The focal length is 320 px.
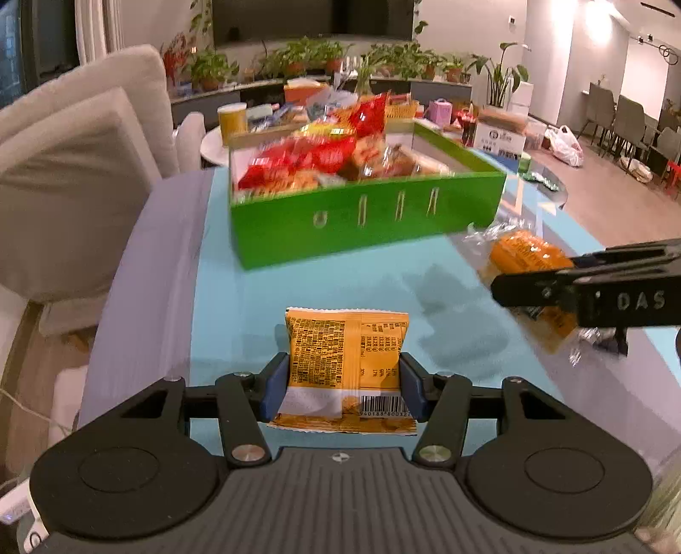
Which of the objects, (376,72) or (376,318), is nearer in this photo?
(376,318)

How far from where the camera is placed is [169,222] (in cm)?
34.6

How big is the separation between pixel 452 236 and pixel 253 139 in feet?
0.924

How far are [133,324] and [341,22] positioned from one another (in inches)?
102.64

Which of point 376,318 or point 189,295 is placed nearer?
point 376,318

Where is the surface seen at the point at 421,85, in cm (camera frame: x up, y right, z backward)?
(164.4, 66.0, -219.6)

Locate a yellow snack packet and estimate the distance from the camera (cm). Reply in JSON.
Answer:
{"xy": [344, 358], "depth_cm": 14.4}

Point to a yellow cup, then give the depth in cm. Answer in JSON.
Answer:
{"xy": [232, 122], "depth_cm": 77.1}

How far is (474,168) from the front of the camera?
33.7cm

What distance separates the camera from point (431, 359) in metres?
0.214

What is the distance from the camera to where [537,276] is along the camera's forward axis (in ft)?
0.416

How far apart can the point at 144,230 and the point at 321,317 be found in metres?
0.308

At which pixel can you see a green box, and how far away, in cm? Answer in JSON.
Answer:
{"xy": [365, 226], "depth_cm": 28.7}

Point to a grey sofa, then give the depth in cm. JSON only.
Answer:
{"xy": [76, 183], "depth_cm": 35.4}

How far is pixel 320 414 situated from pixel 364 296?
135mm

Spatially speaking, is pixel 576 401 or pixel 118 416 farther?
pixel 576 401

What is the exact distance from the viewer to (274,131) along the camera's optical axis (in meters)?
0.384

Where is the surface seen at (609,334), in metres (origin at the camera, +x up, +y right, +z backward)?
(-0.042, 0.232, -0.200)

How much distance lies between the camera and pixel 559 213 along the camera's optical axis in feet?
1.232

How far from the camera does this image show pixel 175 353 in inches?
8.42

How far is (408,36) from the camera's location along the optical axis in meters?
2.024
